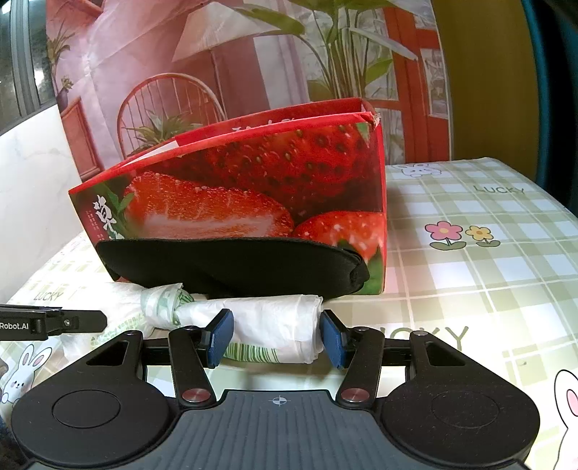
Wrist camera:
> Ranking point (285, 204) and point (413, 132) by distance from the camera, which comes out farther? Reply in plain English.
Farther: point (413, 132)
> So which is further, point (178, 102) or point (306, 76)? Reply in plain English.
Point (178, 102) is further away.
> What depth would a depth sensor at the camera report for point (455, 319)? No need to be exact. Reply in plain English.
15 cm or so.
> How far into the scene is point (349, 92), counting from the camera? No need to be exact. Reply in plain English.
Roughly 48 cm.
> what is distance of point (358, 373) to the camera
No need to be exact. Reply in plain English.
That's 7 cm.
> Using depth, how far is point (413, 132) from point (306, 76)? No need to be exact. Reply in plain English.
Around 26 cm, point to point.
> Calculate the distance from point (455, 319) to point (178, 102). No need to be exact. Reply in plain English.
About 74 cm.
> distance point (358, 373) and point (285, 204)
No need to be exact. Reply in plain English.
13 cm or so.
